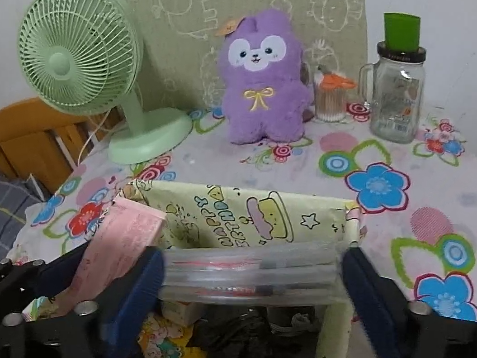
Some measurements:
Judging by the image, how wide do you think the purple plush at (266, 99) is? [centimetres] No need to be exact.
About 12 centimetres.

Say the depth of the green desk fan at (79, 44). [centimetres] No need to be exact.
About 28 centimetres.

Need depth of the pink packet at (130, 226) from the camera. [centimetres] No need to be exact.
About 15 centimetres.

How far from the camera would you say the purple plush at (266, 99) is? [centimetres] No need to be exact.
About 39 centimetres.

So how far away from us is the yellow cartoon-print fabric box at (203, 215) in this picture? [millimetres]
About 224 millimetres.

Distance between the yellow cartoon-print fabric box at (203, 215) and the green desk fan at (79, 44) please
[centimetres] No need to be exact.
About 28 centimetres.

